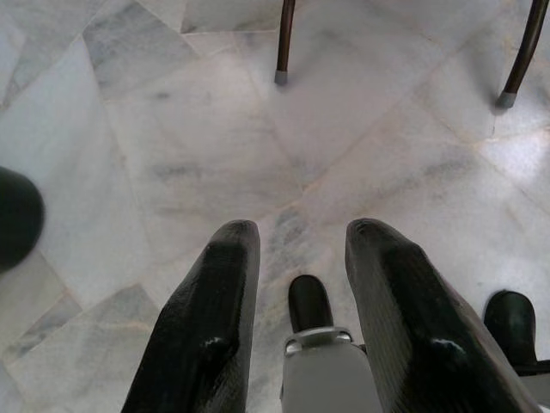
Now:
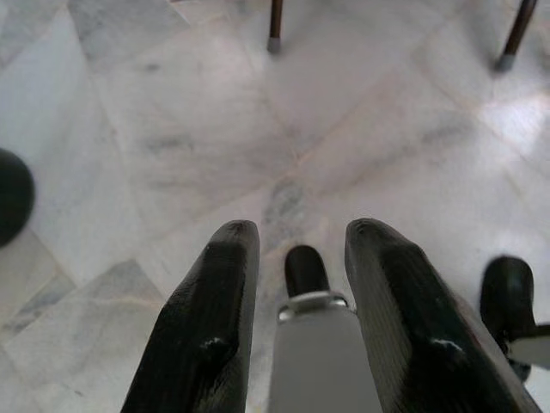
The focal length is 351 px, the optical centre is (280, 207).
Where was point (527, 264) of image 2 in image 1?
[528, 299]
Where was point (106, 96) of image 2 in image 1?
[116, 123]
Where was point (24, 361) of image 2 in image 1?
[28, 384]
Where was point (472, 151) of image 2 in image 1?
[474, 185]
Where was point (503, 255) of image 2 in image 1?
[504, 290]
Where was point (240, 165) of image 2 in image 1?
[246, 194]
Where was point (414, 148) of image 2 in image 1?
[417, 181]
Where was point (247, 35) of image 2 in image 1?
[255, 67]
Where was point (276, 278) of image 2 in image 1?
[279, 307]
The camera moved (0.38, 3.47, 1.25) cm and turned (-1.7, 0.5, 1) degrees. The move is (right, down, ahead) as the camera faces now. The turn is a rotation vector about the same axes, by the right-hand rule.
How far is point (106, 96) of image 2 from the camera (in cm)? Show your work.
In image 1: (116, 123)
Lens distortion: small
Corrected for the turn = (116, 123) rotated by (1.7, -0.5, -1) degrees = (109, 114)
Parallax in y = 114 - 96 = 18 px
Pixels from centre = 114 - 207 = -93 px
Depth = (focal length * move down - pixels from centre * move ahead) / parallax = (351 * 3.47 - (-93) * 1.25) / 18 = (1217.97 - (-116.25)) / 18 = 1334.22 / 18 = 74.1 cm
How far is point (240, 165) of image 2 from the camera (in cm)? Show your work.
In image 1: (246, 194)
Lens distortion: small
Corrected for the turn = (246, 194) rotated by (1.7, -0.5, -1) degrees = (243, 184)
Parallax in y = 184 - 165 = 19 px
Pixels from centre = 184 - 207 = -23 px
Depth = (focal length * move down - pixels from centre * move ahead) / parallax = (351 * 3.47 - (-23) * 1.25) / 19 = (1217.97 - (-28.75)) / 19 = 1246.72 / 19 = 65.6 cm
